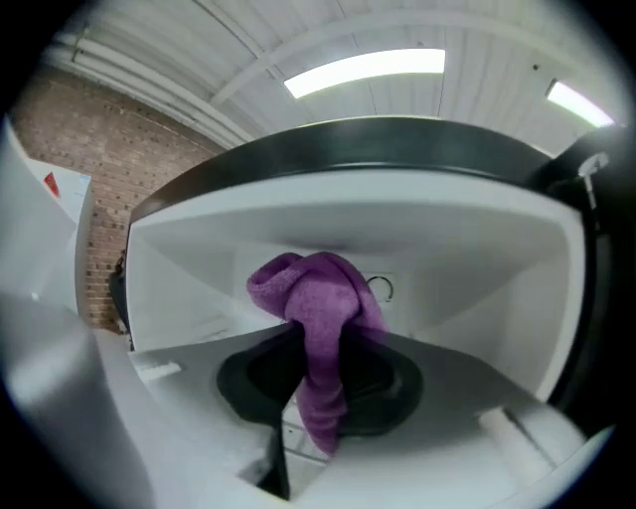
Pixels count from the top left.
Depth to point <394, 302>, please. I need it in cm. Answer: 19.9 cm
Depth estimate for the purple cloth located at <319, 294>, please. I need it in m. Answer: 0.092 m
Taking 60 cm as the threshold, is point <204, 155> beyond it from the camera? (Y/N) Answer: Y
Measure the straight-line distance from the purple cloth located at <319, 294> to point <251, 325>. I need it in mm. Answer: 255 mm
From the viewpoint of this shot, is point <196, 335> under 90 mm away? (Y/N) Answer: N
